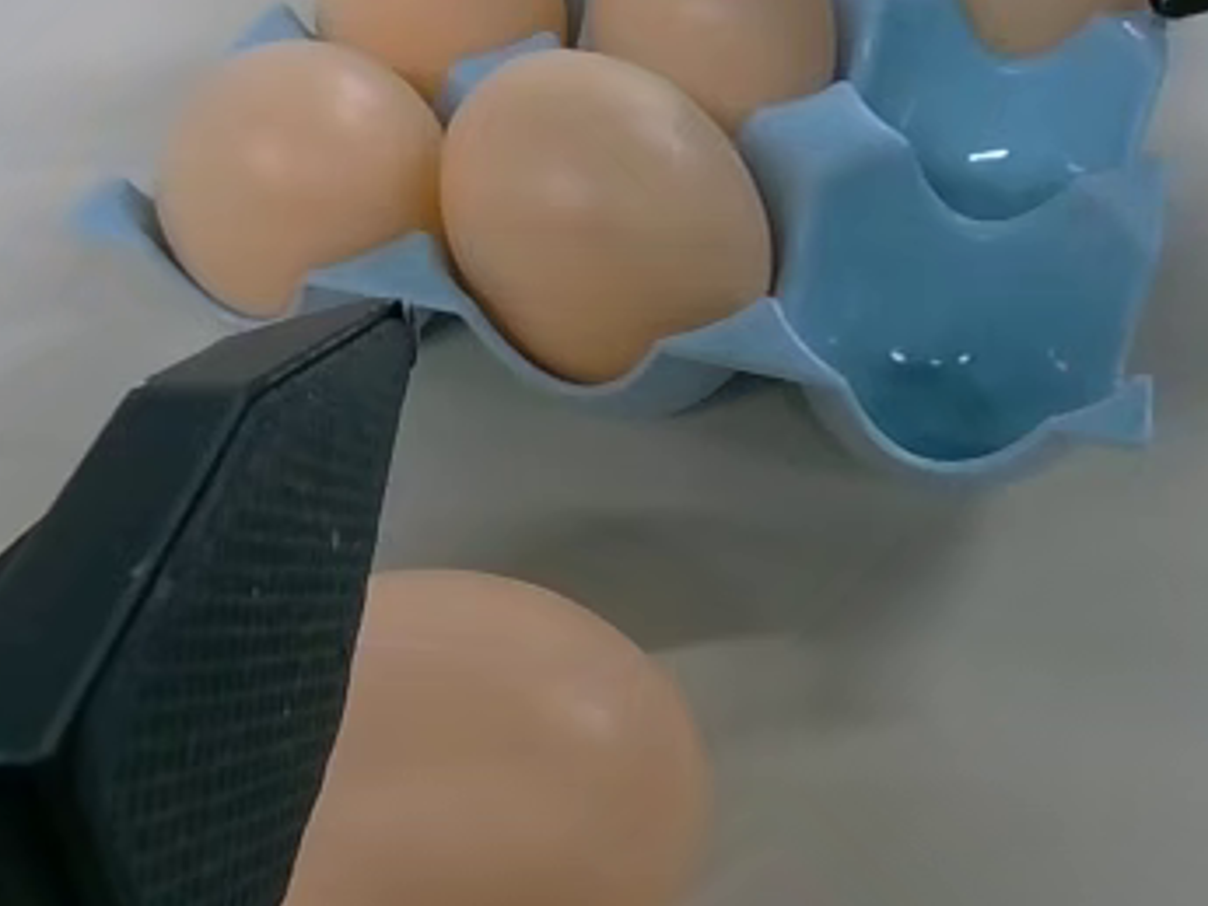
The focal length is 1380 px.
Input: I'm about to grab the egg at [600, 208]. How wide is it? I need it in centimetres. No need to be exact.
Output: 4 centimetres
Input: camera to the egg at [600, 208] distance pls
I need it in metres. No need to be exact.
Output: 0.17 metres
